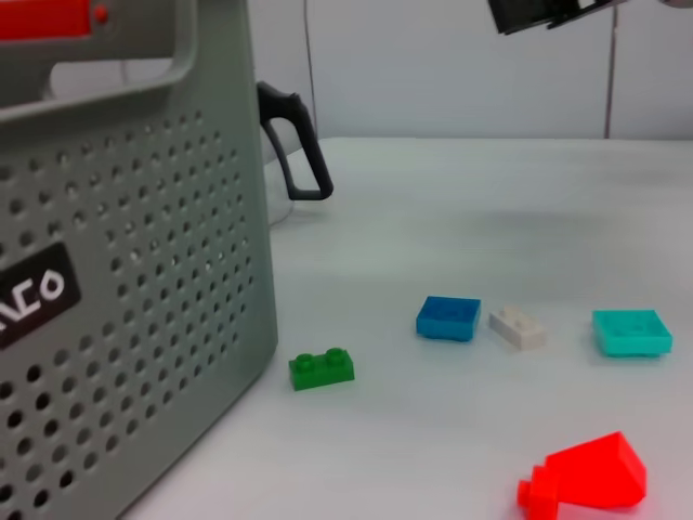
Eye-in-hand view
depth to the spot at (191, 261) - 10.5 inches
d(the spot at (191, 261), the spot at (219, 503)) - 3.8 inches
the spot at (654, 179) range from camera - 24.1 inches
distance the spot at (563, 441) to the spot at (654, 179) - 16.3 inches
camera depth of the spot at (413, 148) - 31.7 inches
